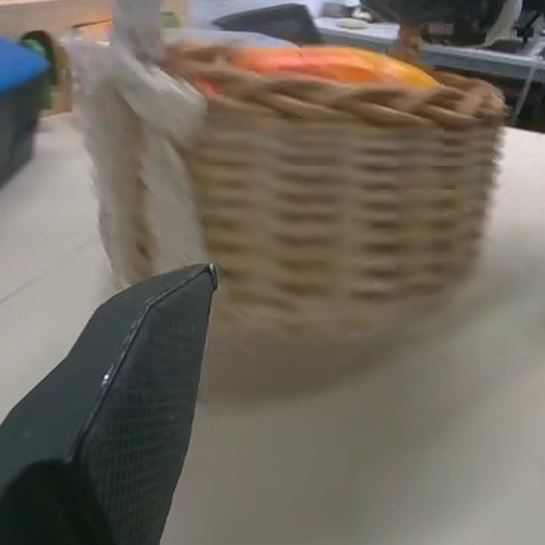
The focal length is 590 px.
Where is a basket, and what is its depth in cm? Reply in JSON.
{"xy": [335, 199], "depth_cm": 22.2}
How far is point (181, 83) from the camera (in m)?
0.202
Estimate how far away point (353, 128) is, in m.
0.210
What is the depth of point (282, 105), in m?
0.204
